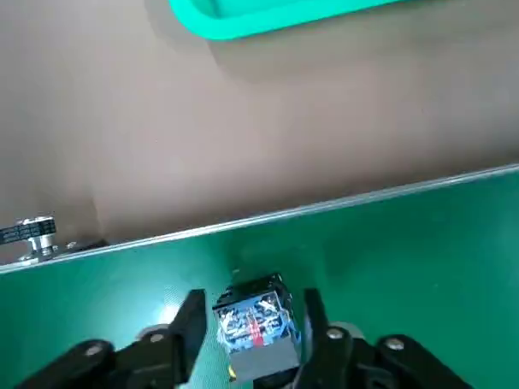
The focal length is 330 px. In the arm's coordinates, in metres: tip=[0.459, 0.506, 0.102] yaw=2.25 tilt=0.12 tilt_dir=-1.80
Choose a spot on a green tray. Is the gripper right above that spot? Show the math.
Green tray: at (219, 8)
Spot straight below the gripper: (256, 300)
Error right in the picture ≈ -0.039 m
Error up in the picture ≈ 0.184 m
Picture right, in the arm's axes = (cos(yaw), sin(yaw)) = (cos(2.25), sin(2.25)) = (-0.628, 0.778)
Picture up, in the arm's axes = (-sin(yaw), cos(yaw)) = (-0.778, -0.628)
Move = error right · picture right + error up · picture up = -0.039 · (-0.628, 0.778) + 0.184 · (-0.778, -0.628) = (-0.119, -0.146) m
Goal = tip + move = (0.459, 0.506) + (-0.119, -0.146) = (0.340, 0.360) m
Distance to move = √((-0.119)² + (-0.146)²) = 0.188 m
Lined up (within 0.02 m)? 0.188 ≥ 0.02, so no
